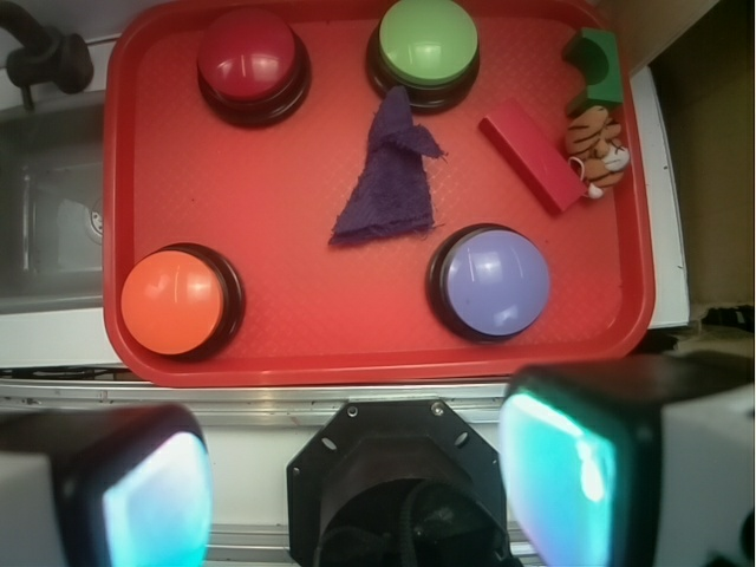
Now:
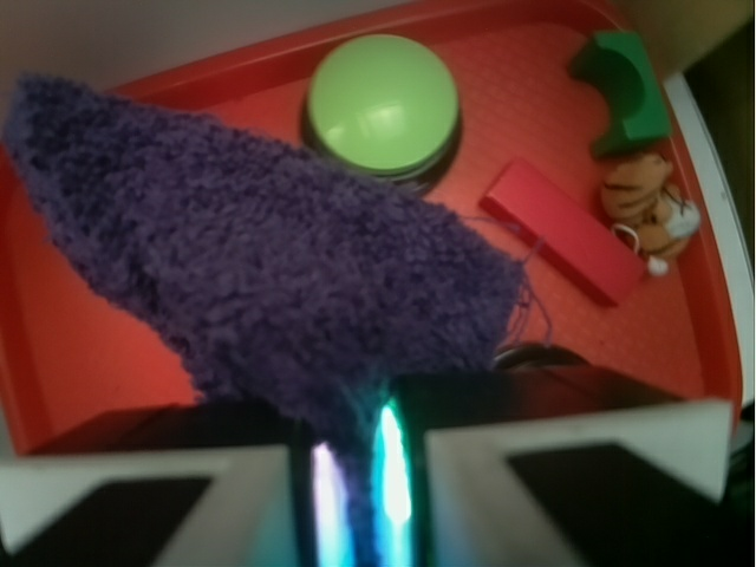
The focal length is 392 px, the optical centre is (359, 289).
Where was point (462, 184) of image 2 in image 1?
[470, 111]
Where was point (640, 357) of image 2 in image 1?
[574, 259]
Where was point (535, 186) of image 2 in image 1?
[520, 119]
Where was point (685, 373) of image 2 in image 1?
[607, 281]
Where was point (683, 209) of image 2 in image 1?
[617, 150]
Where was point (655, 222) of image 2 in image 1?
[596, 157]
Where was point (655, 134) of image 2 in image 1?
[610, 100]
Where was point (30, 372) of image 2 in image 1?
[134, 175]
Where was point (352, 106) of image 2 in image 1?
[407, 36]
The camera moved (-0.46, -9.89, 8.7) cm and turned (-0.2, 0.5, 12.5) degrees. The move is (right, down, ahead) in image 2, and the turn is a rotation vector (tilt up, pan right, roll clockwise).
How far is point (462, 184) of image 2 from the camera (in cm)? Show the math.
Same point in image 1: (470, 111)
Lens distortion: small
Without the rotation = (470, 111) rotated by (0.2, -0.5, -12.5) degrees = (425, 90)
Shift in y = 90 - 184 = -94 px
Pixels from centre = 90 - 289 = -199 px
Depth = (focal length * move down - pixels from centre * move ahead) / shift = (392 * (-9.89) - (-199) * 8.7) / (-94) = (-3876.88 - (-1731.3)) / (-94) = -2145.58 / (-94) = 22.8 cm
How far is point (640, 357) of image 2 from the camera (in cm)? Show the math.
Same point in image 1: (574, 259)
Lens distortion: too large to triangulate
Depth ~ 21.3 cm
